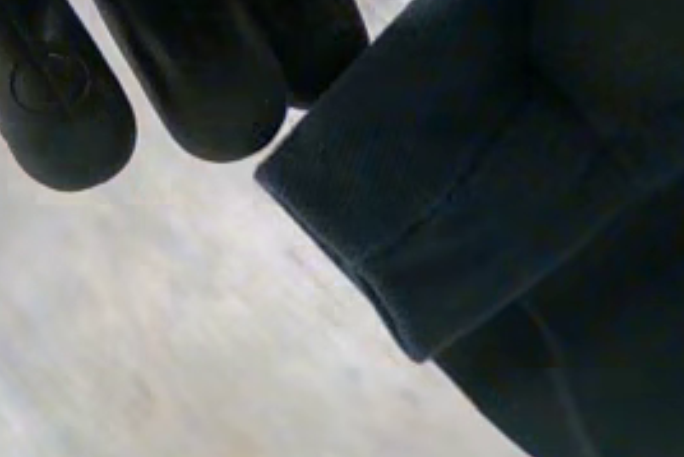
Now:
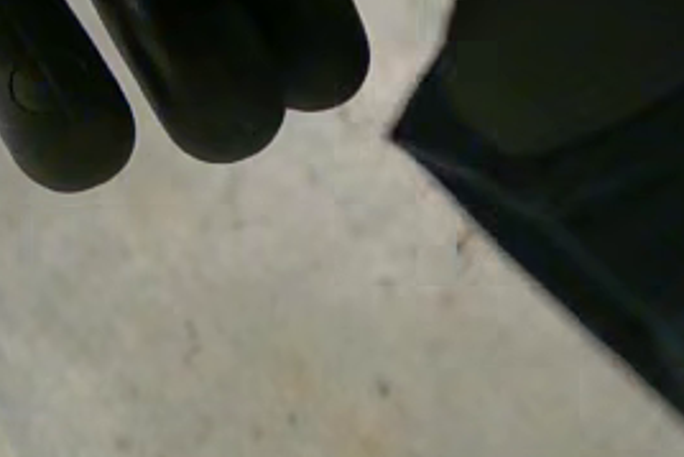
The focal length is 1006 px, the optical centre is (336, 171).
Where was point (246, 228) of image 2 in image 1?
[218, 297]
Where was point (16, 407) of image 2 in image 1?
out of view
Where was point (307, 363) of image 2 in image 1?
[254, 444]
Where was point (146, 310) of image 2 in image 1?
[102, 364]
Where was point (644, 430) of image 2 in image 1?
out of view
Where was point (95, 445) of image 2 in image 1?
out of view
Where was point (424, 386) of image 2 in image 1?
out of view
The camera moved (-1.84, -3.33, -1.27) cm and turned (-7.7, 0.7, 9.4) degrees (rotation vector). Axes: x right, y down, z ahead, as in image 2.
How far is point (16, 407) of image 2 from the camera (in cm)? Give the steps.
Match in image 1: out of view, so can't triangulate
Depth by eye: about 71.8 cm
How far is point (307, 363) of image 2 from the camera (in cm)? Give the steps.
Match in image 1: (254, 444)
Lens distortion: small
Without the rotation = (254, 444) rotated by (7.7, -0.7, -9.4) degrees = (278, 314)
Disparity in y = 314 - 363 = -49 px
Pixels from centre = 314 - 171 = 143 px
Depth = (focal length * move down - pixels from centre * move ahead) / disparity = (1006 * (-3.33) - 143 * (-1.27)) / (-49) = (-3349.98 - (-181.61)) / (-49) = -3168.37 / (-49) = 64.7 cm
